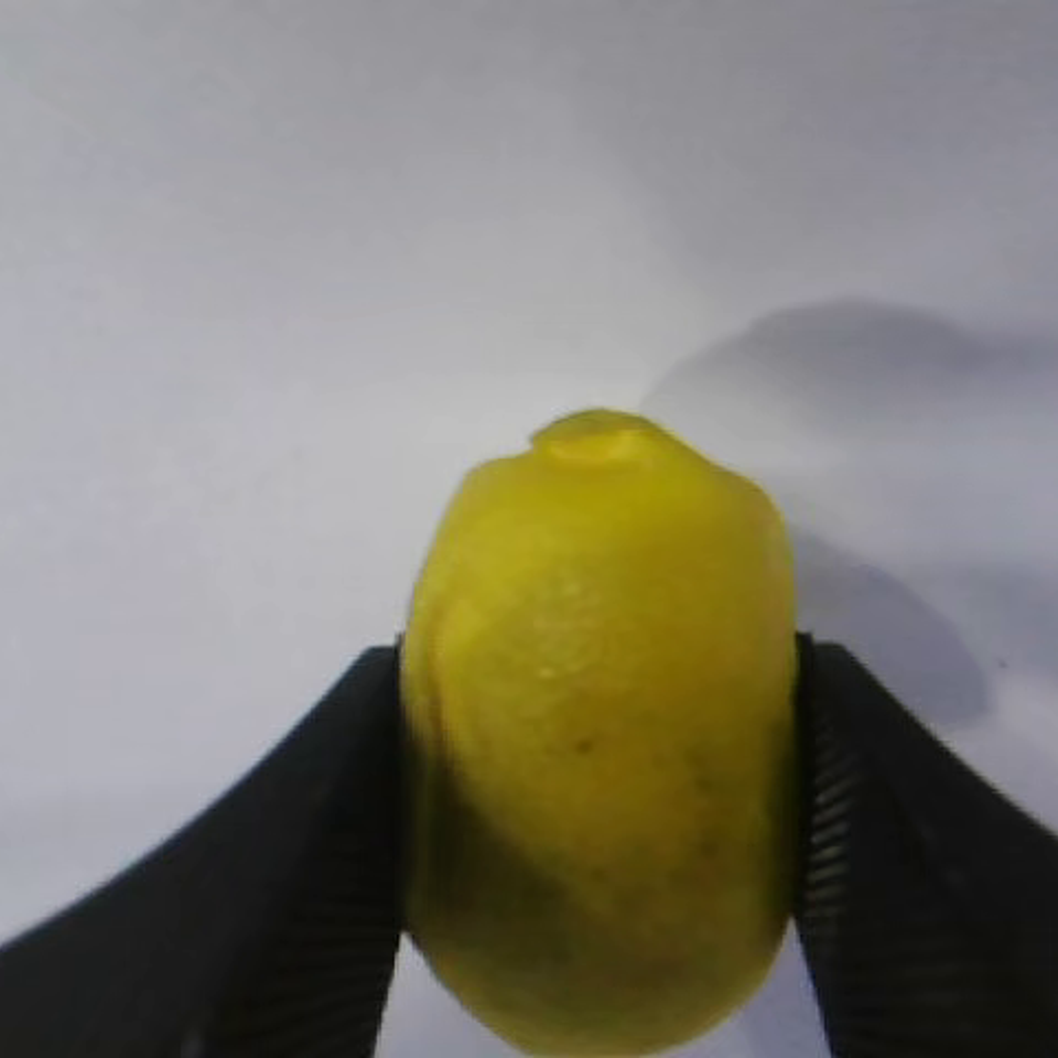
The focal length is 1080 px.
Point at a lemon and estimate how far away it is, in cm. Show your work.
Position in the image: (600, 638)
Endpoints: (409, 735), (792, 731)
Size in pixels = sqrt((792 - 409)**2 + (735 - 731)**2) = 383 px
Actual size ~ 3.6 cm
Distance from the camera = focal length * actual size / size in pixels = 1080 * 3.6 / 383 = 10.2 cm
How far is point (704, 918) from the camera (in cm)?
9.6
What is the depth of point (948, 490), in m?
0.147
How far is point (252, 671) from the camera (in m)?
0.159
